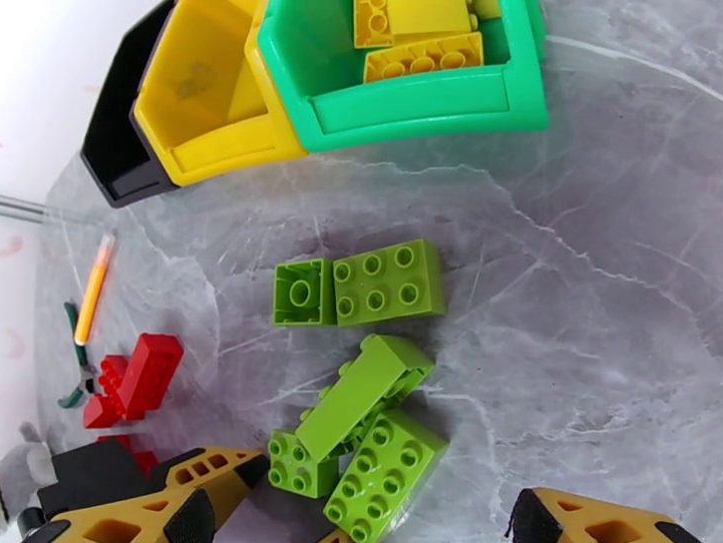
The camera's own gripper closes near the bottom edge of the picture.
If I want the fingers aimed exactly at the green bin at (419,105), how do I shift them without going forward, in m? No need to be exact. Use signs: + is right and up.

0.02, 0.09

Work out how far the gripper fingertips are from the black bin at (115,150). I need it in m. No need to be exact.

0.38

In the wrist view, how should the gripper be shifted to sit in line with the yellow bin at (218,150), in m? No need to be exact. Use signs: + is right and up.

-0.09, 0.06

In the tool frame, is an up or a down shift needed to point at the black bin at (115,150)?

up

